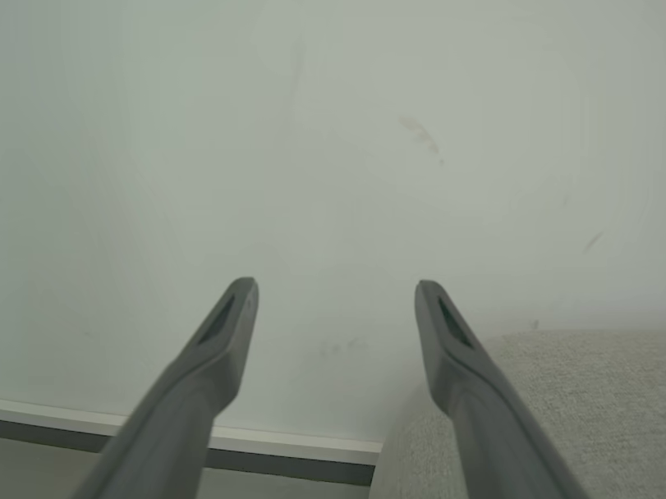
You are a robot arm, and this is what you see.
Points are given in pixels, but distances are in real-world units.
How distant is point (153, 302) from point (525, 182)? Roughly is fine. Write numbers in words.

thirty-seven centimetres

Find the distance between point (267, 182) and the camera. Roughly is fine. Write numbers in words.

thirty-five centimetres

In terms of distance to the camera, which is greater: the pale wall at pixel (343, 102) or point (107, 318)?

point (107, 318)

Estimate the camera's range to point (147, 20). Roughly is fine. Write numbers in words.

thirty-one centimetres

Can you estimate how far point (147, 20) is from the pale wall at pixel (343, 102)? Roughly is fine. Write numbers in words.

sixteen centimetres

Quick check: how far is point (456, 135) from point (107, 318)? Roughly is fine. Write numbers in words.

thirty-nine centimetres

Camera distance of point (80, 426)? Roughly is fine. Write numbers in words.

fifty centimetres

Point (153, 302) nearer to the lens than point (525, 182)? Write 1 for yes and 0 for no.

0

